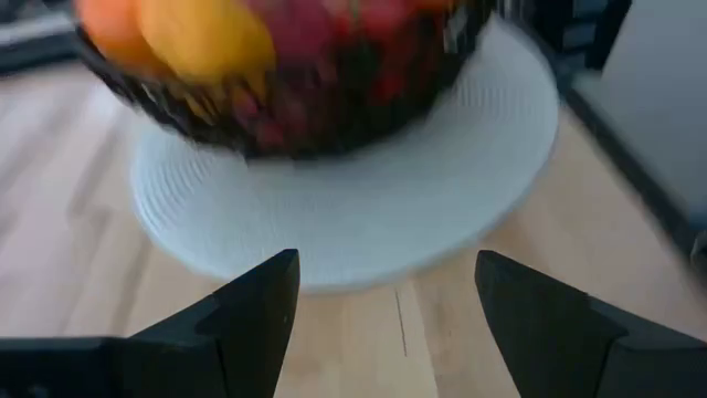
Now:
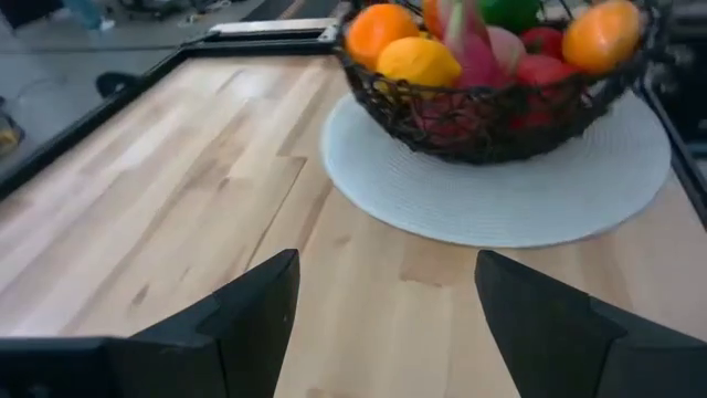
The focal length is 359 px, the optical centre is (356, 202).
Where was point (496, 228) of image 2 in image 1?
[378, 248]
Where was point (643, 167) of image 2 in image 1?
[529, 114]
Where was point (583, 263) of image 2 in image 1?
hidden
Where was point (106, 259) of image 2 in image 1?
out of view
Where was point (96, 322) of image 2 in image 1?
out of view
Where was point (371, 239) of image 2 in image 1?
hidden
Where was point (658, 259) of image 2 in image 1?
[576, 234]
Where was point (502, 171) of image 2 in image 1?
[371, 162]
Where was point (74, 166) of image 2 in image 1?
out of view
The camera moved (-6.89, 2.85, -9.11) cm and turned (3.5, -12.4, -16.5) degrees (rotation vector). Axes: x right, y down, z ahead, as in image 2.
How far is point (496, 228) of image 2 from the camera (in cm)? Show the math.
Match in image 1: (378, 248)
Lens distortion: small
With the camera's turn undone = (378, 248) rotated by (-3.5, 12.4, 16.5) degrees = (440, 288)
Disparity in y = 288 - 228 = 60 px
Pixels from centre = 288 - 202 = 86 px
Depth = (focal length * move down - pixels from centre * move ahead) / disparity = (359 * 2.85 - 86 * (-9.11)) / 60 = (1023.15 - (-783.46)) / 60 = 1806.61 / 60 = 30.1 cm
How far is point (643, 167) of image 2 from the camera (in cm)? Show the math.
Match in image 1: (529, 114)
Lens distortion: small
With the camera's turn undone = (529, 114) rotated by (-3.5, 12.4, 16.5) degrees = (653, 197)
Disparity in y = 197 - 167 = 30 px
Pixels from centre = 197 - 202 = -5 px
Depth = (focal length * move down - pixels from centre * move ahead) / disparity = (359 * 2.85 - (-5) * (-9.11)) / 30 = (1023.15 - 45.55) / 30 = 977.6 / 30 = 32.6 cm
